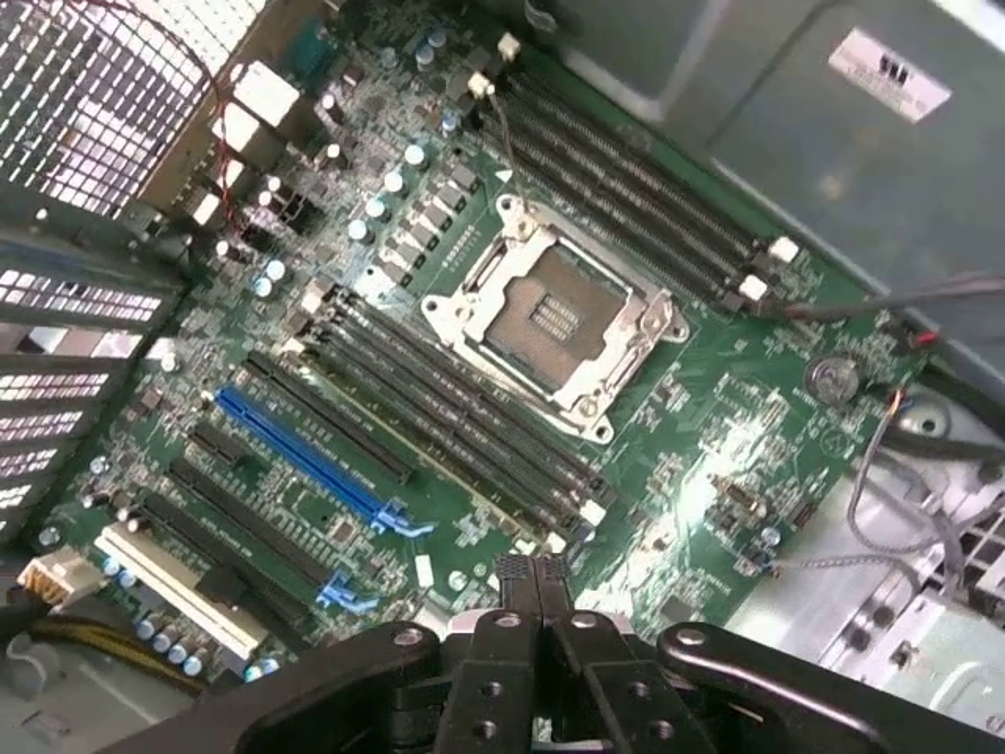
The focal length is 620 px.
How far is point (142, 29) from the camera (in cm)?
20.1
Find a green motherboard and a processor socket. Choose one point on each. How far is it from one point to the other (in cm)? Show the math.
Green motherboard: at (724, 454), depth ≈ 27.5 cm
Processor socket: at (550, 314), depth ≈ 27.5 cm
Gap across the image ≈ 9.9 cm
Depth gap = 27.5 - 27.5 = 0.0 cm
Total distance = sqrt(gap across the image^2 + depth gap^2) = sqrt(9.9^2 + 0.0^2) = 9.9 cm
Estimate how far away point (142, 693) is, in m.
0.269
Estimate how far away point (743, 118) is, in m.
0.225
